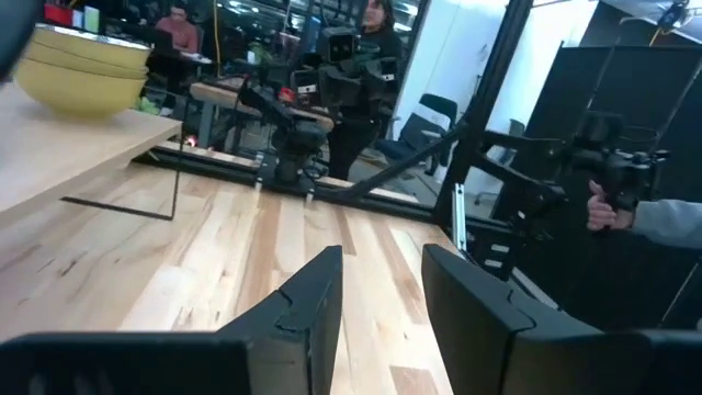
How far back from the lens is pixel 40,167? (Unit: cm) 25.4 cm
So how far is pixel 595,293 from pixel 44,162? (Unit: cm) 288.6 cm
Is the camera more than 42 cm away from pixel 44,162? no
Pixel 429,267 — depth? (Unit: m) 0.099 m
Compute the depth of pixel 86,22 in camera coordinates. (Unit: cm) 392.2 cm
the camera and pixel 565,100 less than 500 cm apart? yes
